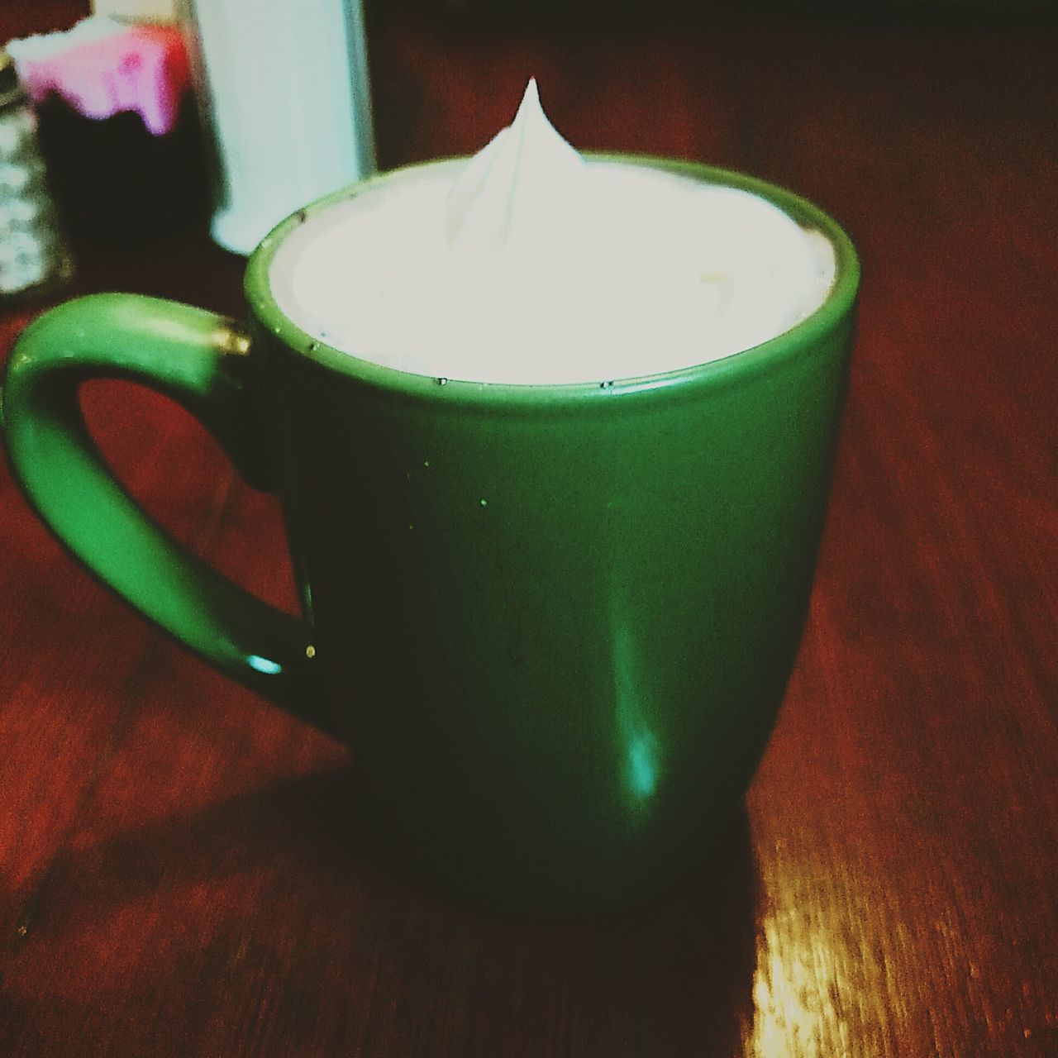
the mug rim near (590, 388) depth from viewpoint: 208 millimeters
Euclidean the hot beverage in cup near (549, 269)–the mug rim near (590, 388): 37 millimeters
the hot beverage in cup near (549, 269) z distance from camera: 239 millimeters
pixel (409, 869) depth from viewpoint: 275 millimeters
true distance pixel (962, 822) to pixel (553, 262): 121 millimeters
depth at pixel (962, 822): 278 millimeters
